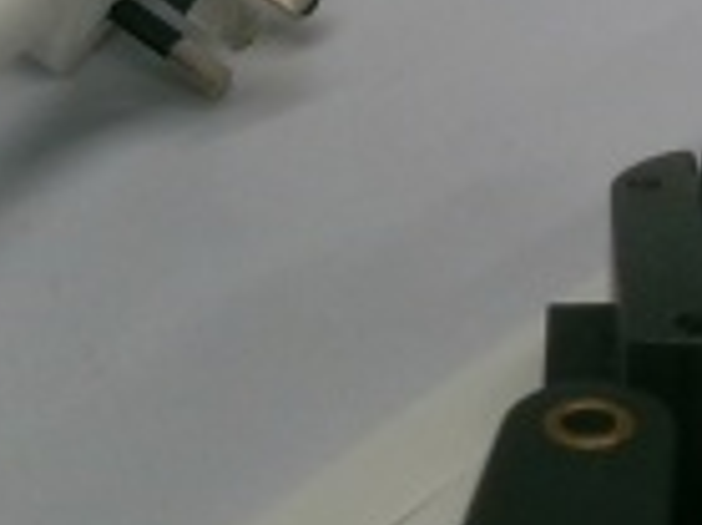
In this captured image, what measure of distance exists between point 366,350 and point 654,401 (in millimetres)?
69

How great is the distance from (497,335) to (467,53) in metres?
0.05

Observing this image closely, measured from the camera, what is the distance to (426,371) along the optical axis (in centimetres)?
13.7

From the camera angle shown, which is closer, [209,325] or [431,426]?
[431,426]

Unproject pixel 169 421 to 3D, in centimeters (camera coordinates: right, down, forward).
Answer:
(-2.0, 1.8, 13.7)

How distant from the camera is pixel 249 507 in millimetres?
130

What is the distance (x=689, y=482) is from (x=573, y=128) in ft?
0.28

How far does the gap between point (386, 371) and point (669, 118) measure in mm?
56

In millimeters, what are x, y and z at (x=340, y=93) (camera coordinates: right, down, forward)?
(-1, -24, 160)

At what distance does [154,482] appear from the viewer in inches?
5.23

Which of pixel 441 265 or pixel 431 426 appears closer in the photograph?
pixel 431 426

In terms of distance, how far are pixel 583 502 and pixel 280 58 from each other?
4.39 inches

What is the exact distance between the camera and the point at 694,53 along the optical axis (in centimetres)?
16.0

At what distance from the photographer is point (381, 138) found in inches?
6.11

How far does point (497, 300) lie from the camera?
141 millimetres

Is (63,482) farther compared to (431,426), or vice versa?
(63,482)

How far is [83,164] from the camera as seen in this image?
0.511ft

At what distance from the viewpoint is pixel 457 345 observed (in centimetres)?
13.8

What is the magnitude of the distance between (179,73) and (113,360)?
0.145 ft

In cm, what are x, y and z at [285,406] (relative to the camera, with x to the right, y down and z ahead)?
(-0.7, 1.7, 13.6)

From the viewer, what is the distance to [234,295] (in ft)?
0.47
